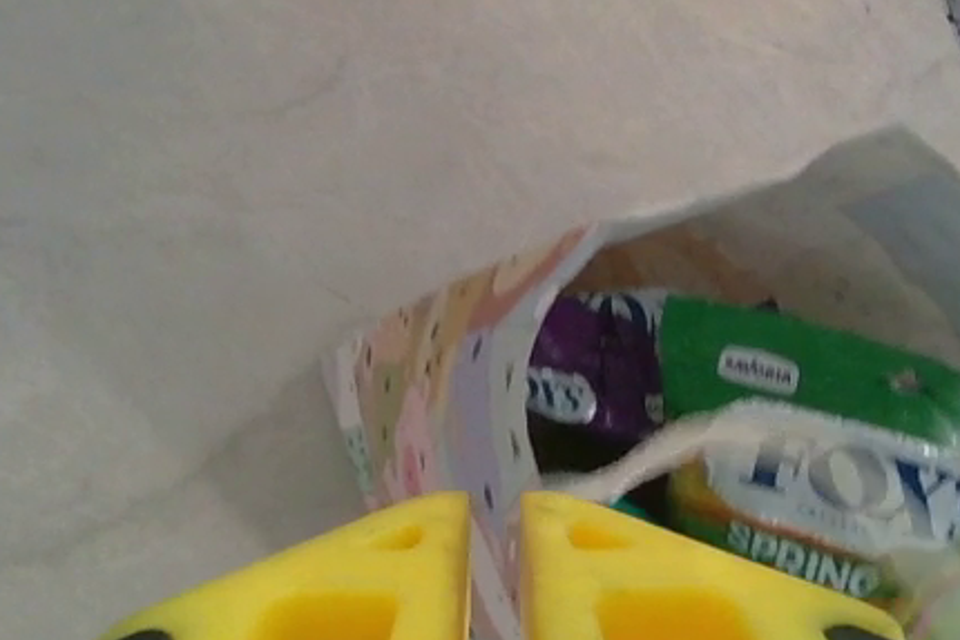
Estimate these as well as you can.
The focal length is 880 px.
Q1. How far does the hand need to go straight ahead to be even with the purple snack located at (594, 371)?
A1. 16.3 centimetres

Q2. What's the left-right separation from the fingertips to the purple snack located at (594, 371)?
A2. Right 3.3 centimetres

